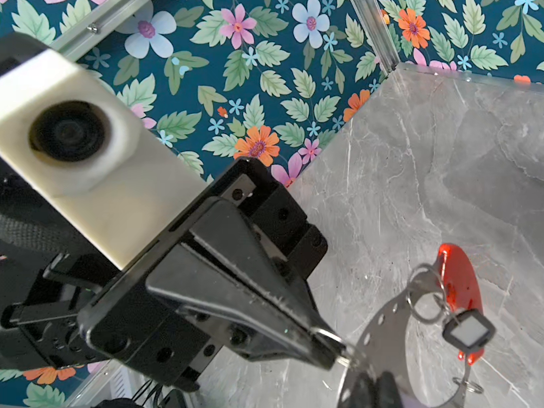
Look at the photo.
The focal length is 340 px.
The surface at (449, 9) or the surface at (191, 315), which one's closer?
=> The surface at (191, 315).
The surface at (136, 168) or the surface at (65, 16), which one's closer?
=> The surface at (136, 168).
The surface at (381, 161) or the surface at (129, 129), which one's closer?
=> The surface at (129, 129).
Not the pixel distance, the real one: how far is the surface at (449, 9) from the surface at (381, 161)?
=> 11.3 inches.
